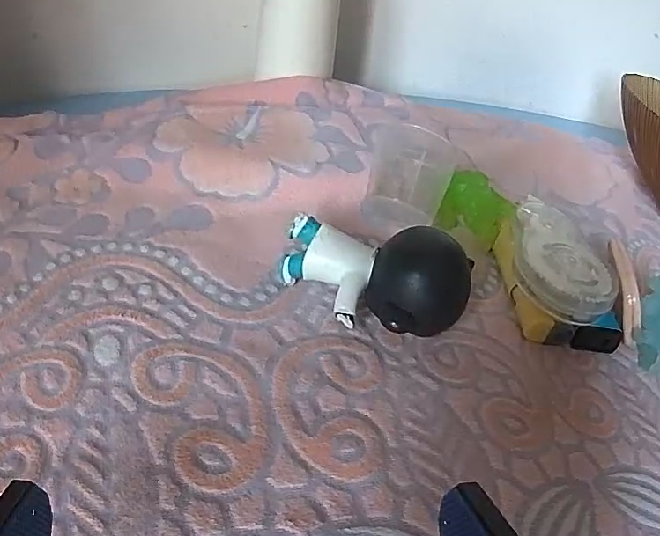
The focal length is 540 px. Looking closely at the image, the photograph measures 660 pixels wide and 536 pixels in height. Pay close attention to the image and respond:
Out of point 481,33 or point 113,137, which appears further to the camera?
point 481,33

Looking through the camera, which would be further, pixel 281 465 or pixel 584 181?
pixel 584 181

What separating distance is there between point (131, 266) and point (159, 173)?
6.4 centimetres

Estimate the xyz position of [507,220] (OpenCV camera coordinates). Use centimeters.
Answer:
(8.1, -2.3, 23.7)

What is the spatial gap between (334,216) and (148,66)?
22.6 centimetres

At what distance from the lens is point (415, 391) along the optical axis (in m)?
0.175

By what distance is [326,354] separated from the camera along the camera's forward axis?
18.1cm

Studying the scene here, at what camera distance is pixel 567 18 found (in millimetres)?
424

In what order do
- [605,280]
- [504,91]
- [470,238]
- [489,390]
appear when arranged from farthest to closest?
1. [504,91]
2. [470,238]
3. [605,280]
4. [489,390]

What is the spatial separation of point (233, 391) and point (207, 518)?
0.145 feet

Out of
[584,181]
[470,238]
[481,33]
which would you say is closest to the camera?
[470,238]

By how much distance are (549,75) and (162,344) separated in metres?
0.440

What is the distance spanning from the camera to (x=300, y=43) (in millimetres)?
306

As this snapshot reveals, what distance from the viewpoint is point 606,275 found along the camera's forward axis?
8.35 inches

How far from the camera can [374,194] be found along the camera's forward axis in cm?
25.5

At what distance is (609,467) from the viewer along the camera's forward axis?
16.2cm

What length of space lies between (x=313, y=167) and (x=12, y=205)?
0.469 ft

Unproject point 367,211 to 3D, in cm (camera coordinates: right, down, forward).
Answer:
(1.8, -2.6, 24.9)

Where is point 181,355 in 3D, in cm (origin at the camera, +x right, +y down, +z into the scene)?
(-4.8, 2.8, 17.0)

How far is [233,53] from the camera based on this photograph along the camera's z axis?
1.255 ft

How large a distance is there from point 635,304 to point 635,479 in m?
0.070

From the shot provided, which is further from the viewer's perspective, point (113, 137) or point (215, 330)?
point (113, 137)

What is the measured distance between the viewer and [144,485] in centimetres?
13.1
